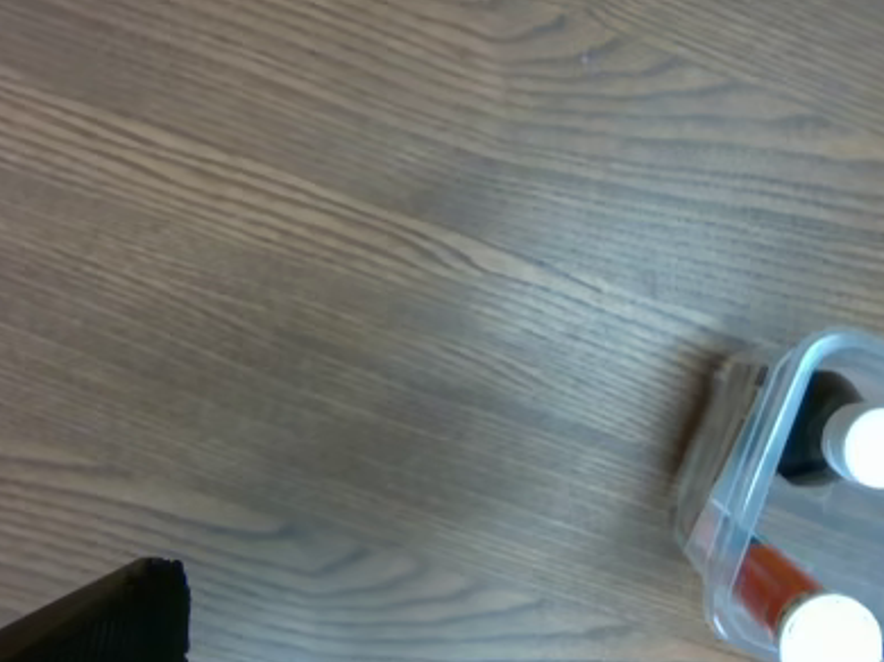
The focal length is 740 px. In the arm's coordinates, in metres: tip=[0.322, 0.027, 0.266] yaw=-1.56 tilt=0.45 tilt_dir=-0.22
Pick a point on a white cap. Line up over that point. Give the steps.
White cap: at (833, 642)
Spot straight below the gripper: (472, 400)
Offset right in the image ≈ 0.115 m
Offset up in the image ≈ -0.067 m
Image right, in the arm's axes = (cos(yaw), sin(yaw)) = (cos(-1.56), sin(-1.56)) = (0.011, -1.000)
Image up, in the arm's axes = (-sin(yaw), cos(yaw)) = (1.000, 0.011)
Move = offset right * image right + offset up * image up = 0.115 * (0.011, -1.000) + (-0.067) * (1.000, 0.011) = (-0.066, -0.116) m
Goal = tip + move = (0.322, 0.027) + (-0.066, -0.116) = (0.256, -0.089) m
Length of the move = sqrt((-0.066)^2 + (-0.116)^2) = 0.133 m
Lined up before moving (within 0.02 m)? 0.133 >= 0.02, so no
